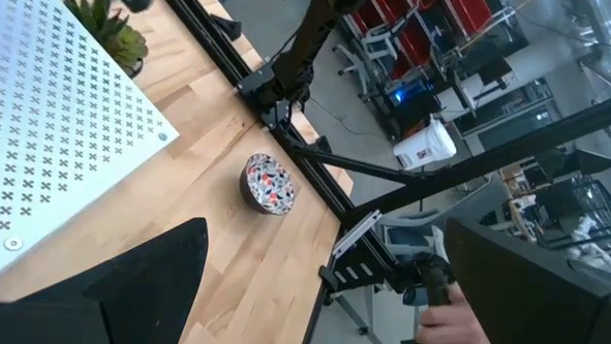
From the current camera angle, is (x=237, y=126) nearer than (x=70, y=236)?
No

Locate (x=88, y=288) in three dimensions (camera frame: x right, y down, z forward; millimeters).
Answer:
(-40, 22, 60)

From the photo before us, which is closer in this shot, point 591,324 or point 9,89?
point 591,324

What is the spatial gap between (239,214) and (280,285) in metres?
0.15

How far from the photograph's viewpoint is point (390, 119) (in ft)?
14.63

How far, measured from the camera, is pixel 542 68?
4.38 m

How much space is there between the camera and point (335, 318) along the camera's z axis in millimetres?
2069

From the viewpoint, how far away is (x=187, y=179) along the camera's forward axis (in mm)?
545

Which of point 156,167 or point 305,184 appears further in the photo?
point 305,184

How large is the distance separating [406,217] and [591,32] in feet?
13.41

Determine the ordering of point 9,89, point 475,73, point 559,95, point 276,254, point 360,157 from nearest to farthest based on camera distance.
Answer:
point 9,89, point 276,254, point 360,157, point 475,73, point 559,95

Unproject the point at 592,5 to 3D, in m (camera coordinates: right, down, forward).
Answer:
(3.402, -1.970, 4.028)

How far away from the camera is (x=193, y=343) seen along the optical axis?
441 mm

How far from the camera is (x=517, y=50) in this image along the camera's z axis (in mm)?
4428

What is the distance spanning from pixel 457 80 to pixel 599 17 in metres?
1.87

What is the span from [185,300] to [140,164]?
0.934 feet

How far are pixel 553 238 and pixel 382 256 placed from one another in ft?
15.32

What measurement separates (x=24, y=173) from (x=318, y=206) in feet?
2.05

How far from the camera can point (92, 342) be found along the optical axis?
2.14 inches

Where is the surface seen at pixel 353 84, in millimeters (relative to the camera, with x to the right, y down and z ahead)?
(590, -1094, 4203)

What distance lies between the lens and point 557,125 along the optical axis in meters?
0.61

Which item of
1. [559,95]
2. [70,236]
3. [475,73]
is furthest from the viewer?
[559,95]

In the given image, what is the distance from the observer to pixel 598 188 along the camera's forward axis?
424.3cm
